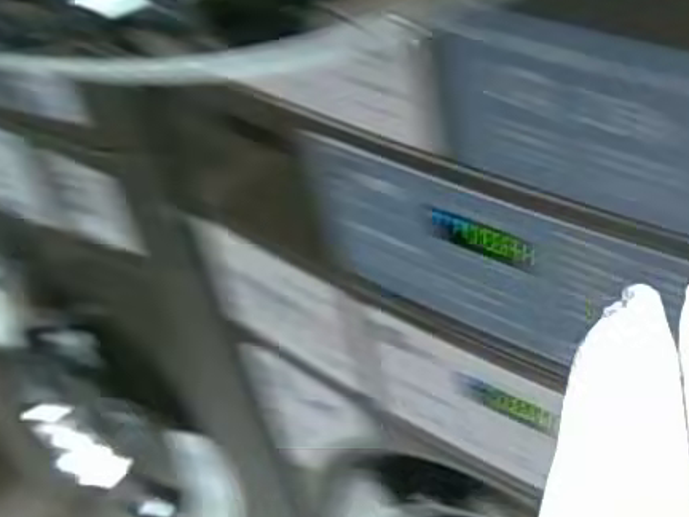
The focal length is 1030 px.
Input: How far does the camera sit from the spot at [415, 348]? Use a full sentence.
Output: Looking through the camera, the spot at [415, 348] is about 698 millimeters away.
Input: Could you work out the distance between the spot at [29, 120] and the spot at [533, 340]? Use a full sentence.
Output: The Euclidean distance from the spot at [29, 120] to the spot at [533, 340] measures 527 millimeters.
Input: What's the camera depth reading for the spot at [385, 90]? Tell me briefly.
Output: The spot at [385, 90] sits 567 millimeters from the camera.
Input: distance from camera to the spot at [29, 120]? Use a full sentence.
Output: The camera's distance to the spot at [29, 120] comes out to 951 millimeters.
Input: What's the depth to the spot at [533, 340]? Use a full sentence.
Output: From where the picture was taken, the spot at [533, 340] is about 597 millimeters away.
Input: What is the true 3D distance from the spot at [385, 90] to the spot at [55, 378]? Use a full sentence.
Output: From the spot at [385, 90] to the spot at [55, 378] it is 850 millimeters.
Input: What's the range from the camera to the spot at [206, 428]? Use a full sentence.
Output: From where the picture was taken, the spot at [206, 428] is about 1072 millimeters away.
